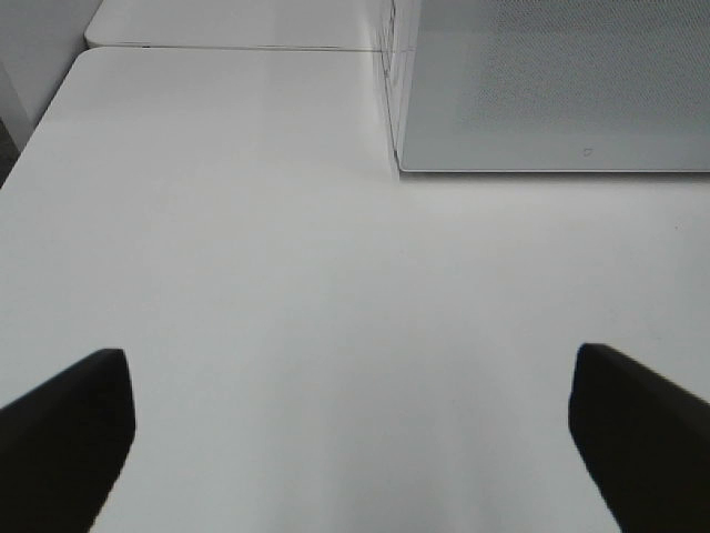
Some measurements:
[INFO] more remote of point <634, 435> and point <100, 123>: point <100, 123>
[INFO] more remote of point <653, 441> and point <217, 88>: point <217, 88>
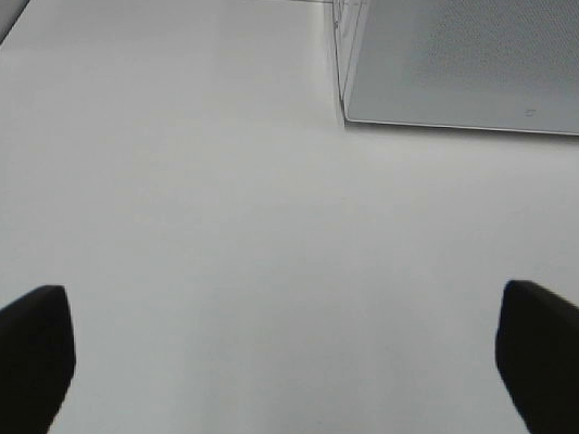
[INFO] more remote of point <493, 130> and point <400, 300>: point <493, 130>
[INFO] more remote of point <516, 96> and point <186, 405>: point <516, 96>
